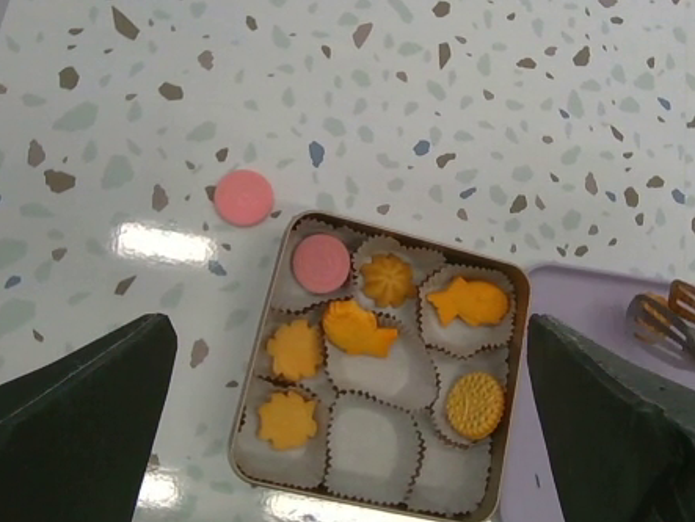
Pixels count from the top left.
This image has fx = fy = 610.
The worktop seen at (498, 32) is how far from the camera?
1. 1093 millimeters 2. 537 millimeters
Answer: 2. 537 millimeters
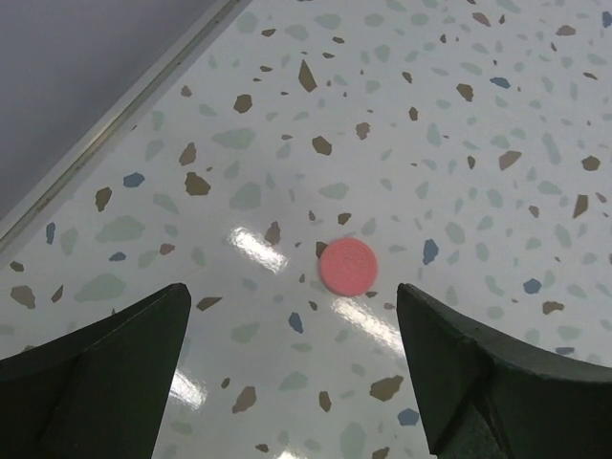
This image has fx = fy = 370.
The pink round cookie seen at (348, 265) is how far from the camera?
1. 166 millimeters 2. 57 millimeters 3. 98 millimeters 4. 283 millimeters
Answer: 4. 283 millimeters
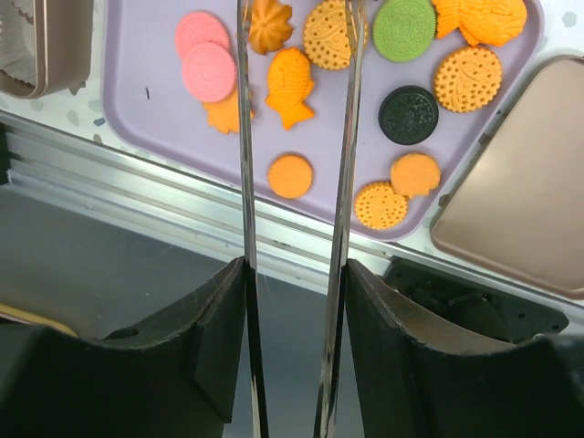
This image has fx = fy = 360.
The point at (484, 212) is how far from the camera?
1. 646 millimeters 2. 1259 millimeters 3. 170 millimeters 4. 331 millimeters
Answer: 4. 331 millimeters
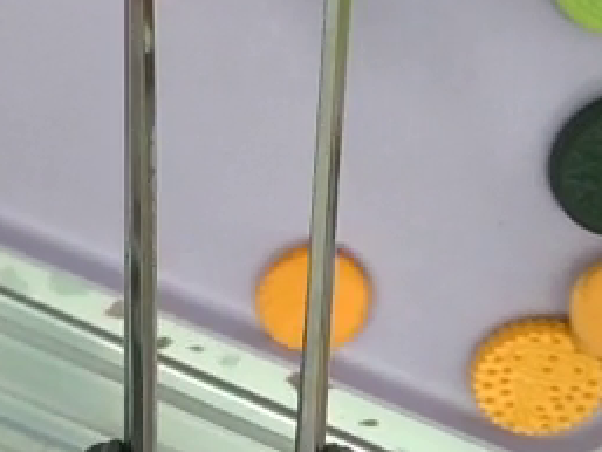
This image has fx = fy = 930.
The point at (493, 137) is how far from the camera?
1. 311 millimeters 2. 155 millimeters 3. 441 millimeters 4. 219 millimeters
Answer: 1. 311 millimeters
